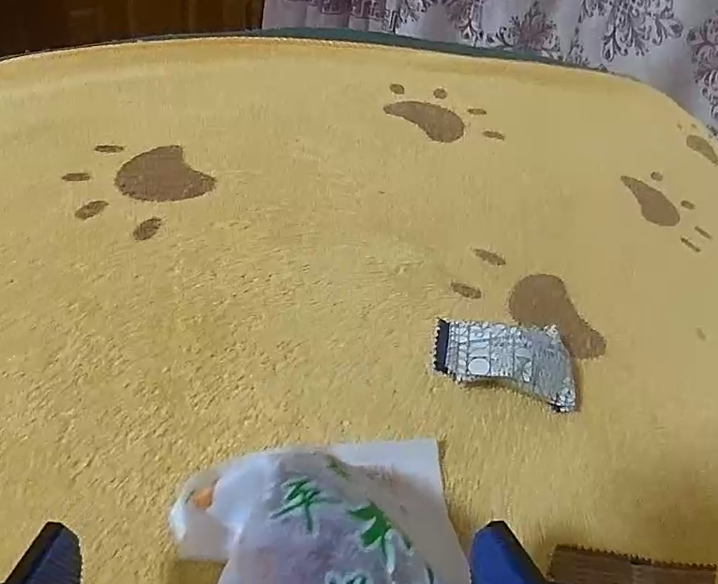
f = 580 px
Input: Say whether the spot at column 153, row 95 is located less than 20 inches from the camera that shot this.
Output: Yes.
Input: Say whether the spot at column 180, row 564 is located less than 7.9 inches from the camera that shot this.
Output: Yes.
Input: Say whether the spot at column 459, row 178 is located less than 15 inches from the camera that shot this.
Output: Yes.
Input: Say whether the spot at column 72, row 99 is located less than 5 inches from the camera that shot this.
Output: No.
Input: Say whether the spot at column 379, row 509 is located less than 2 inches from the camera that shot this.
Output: No.
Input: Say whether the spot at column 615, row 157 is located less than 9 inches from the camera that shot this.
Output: No.
